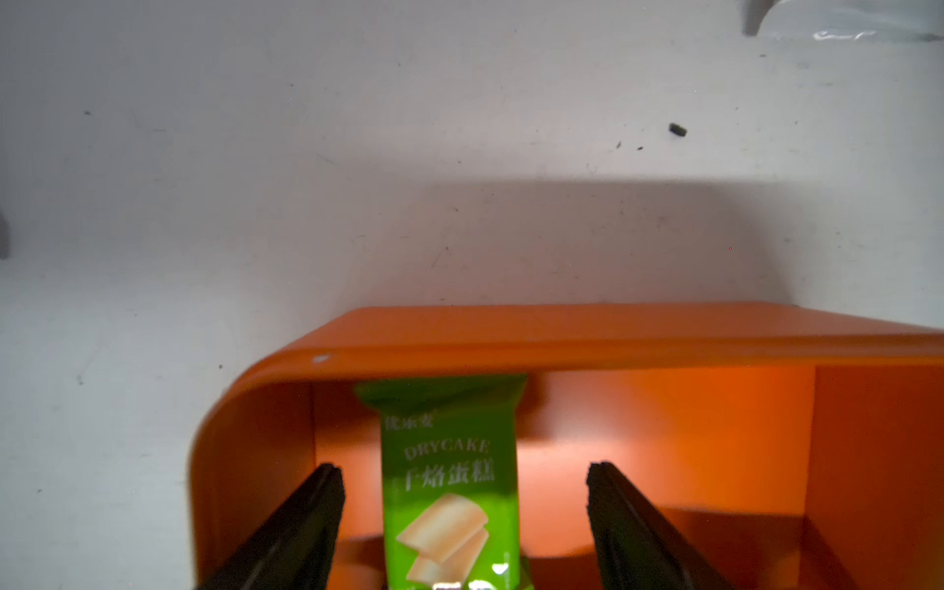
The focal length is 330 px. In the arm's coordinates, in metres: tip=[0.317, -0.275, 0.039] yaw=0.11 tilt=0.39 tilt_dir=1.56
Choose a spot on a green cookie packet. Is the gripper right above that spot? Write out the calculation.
Green cookie packet: pixel (447, 421)
Going straight down, the gripper lands at: (466, 464)
Error right in the image ≈ -0.006 m
Error up in the image ≈ 0.012 m
Image right, in the arm's axes = (cos(yaw), sin(yaw)) = (cos(0.11), sin(0.11)) = (0.994, 0.110)
Image up, in the arm's axes = (-sin(yaw), cos(yaw)) = (-0.110, 0.994)
Move = error right × image right + error up × image up = -0.006 × (0.994, 0.110) + 0.012 × (-0.110, 0.994) = (-0.007, 0.011) m
Target = tip + move = (0.317, -0.275) + (-0.007, 0.011) = (0.310, -0.264) m
Distance to move = √((-0.007)² + 0.011²) = 0.013 m
Lined up (within 0.02 m)? 0.013 < 0.02, so yes
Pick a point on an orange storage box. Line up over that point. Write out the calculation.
Orange storage box: pixel (765, 414)
Going straight down, the gripper lands at: (466, 464)
Error right in the image ≈ 0.113 m
Error up in the image ≈ 0.004 m
Image right, in the arm's axes = (cos(yaw), sin(yaw)) = (cos(0.11), sin(0.11)) = (0.994, 0.110)
Image up, in the arm's axes = (-sin(yaw), cos(yaw)) = (-0.110, 0.994)
Move = error right × image right + error up × image up = 0.113 × (0.994, 0.110) + 0.004 × (-0.110, 0.994) = (0.112, 0.016) m
Target = tip + move = (0.317, -0.275) + (0.112, 0.016) = (0.429, -0.259) m
Distance to move = √(0.112² + 0.016²) = 0.113 m
Lined up already (within 0.02 m)? 0.113 ≥ 0.02, so no
